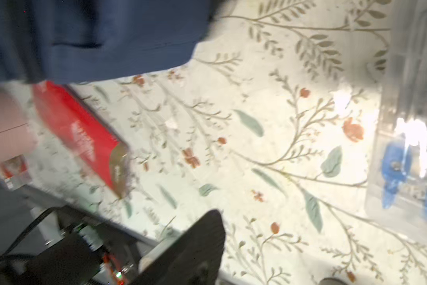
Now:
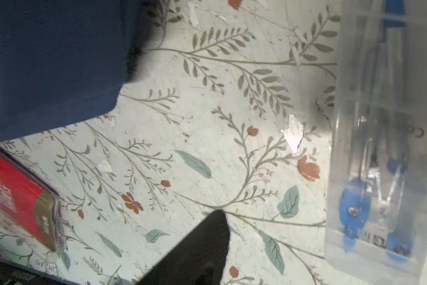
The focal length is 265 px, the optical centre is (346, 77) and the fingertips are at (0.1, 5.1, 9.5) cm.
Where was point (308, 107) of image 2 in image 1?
[357, 70]
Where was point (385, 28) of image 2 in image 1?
out of view
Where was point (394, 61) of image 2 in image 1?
out of view
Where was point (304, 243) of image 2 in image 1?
[343, 203]
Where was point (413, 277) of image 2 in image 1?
out of view
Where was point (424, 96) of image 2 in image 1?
out of view
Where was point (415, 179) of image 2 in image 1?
out of view
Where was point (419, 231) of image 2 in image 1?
out of view
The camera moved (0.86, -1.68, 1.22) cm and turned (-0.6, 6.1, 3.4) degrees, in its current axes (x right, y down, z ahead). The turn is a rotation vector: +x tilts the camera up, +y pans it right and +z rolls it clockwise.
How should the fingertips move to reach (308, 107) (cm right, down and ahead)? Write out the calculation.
In image 1: (357, 70)
Lens distortion: small
Without the rotation = (357, 70) rotated by (0.6, -6.1, -3.4) degrees = (328, 67)
Parallax in y = 67 - 107 = -40 px
Pixels from centre = 67 - 77 = -10 px
Depth = (focal length * move down - pixels from centre * move ahead) / parallax = (265 * (-1.68) - (-10) * 1.22) / (-40) = (-445.2 - (-12.2)) / (-40) = -433 / (-40) = 10.8 cm
Right of the camera = (x - centre x) * depth / focal length = (308 - 346) * 10.8 / 265 = -1.5 cm
Down from the camera = (y - centre y) * depth / focal length = (107 - 77) * 10.8 / 265 = 1.2 cm
Offset = (right, down, depth) - fingertips = (-1.5, 1.2, 10.8) - (0.1, 5.1, 9.5) = (-1.6, -3.9, 1.3) cm
Between the fingers? no
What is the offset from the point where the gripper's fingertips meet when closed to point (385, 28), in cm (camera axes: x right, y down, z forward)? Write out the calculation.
In image 1: out of view, so can't triangulate
Depth ≈ 9.0 cm
Right of the camera = (x - centre x) * depth / focal length = (385 - 346) * 9.0 / 265 = 1.3 cm
Down from the camera = (y - centre y) * depth / focal length = (28 - 77) * 9.0 / 265 = -1.7 cm
Offset = (right, down, depth) - fingertips = (1.3, -1.7, 9.0) - (0.1, 5.1, 9.5) = (1.2, -6.8, -0.5) cm
Between the fingers? no
